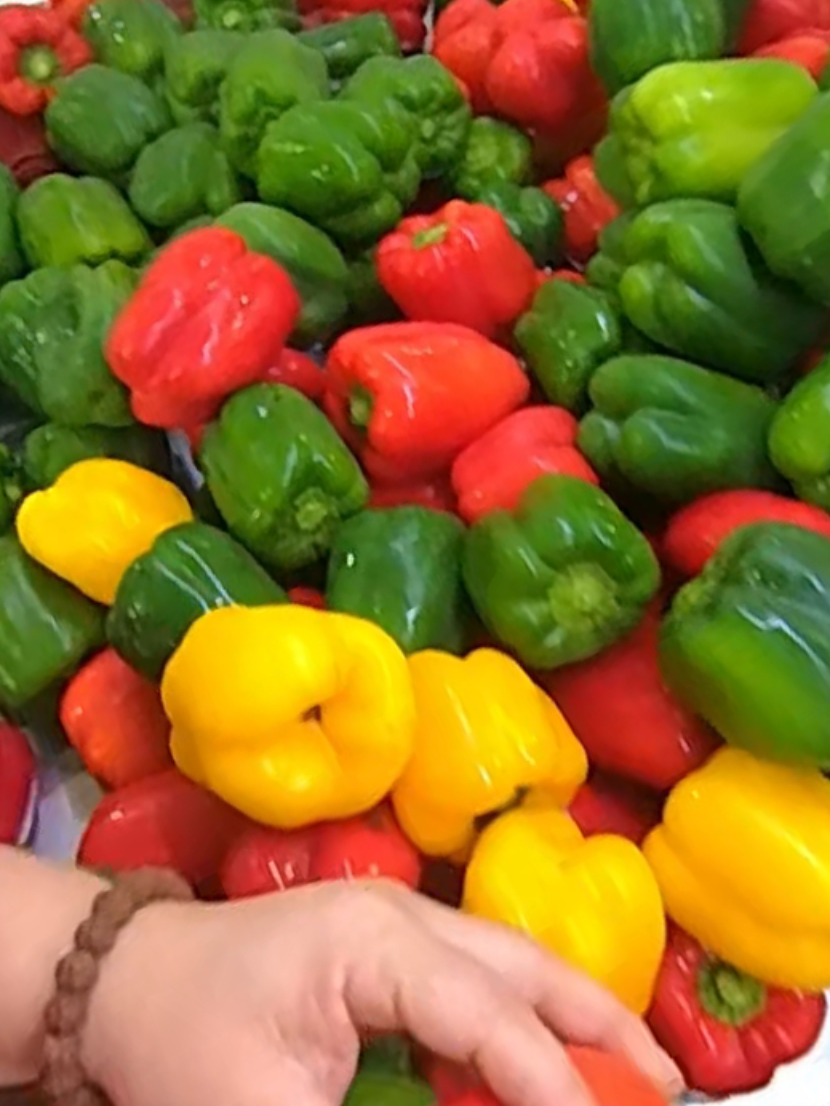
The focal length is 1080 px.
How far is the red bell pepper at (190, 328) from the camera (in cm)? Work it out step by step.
Endpoints: (260, 252), (138, 420)
Actual size ≈ 10.6 cm
Size in the image = √((260 − 138)² + (420 − 252)²) = 208 px
Distance from the camera = focal length × actual size / size in the image = 1080 × 10.6 / 208 = 55.0 cm
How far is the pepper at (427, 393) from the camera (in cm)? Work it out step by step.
Endpoints: (325, 400), (529, 400)
Actual size ≈ 10.5 cm
Size in the image = 529 − 325 = 204 px
Distance from the camera = focal length × actual size / size in the image = 1080 × 10.5 / 204 = 55.6 cm
